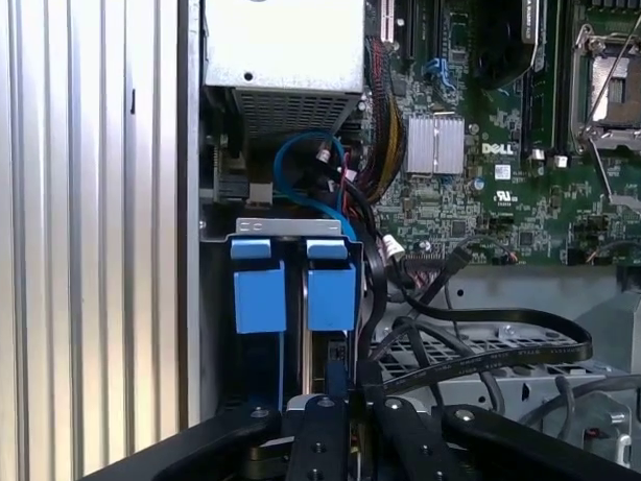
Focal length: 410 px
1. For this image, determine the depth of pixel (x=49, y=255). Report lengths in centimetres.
30.6 cm.
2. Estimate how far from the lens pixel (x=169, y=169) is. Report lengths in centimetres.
31.8 cm.
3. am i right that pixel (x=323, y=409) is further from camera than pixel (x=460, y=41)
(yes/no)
No.
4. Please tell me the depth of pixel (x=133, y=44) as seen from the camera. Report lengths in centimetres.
31.2 cm.
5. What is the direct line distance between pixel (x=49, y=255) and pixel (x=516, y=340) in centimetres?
37.4 cm.
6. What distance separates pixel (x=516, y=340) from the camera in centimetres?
33.8 cm.
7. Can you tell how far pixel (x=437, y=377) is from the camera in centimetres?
17.8 cm.
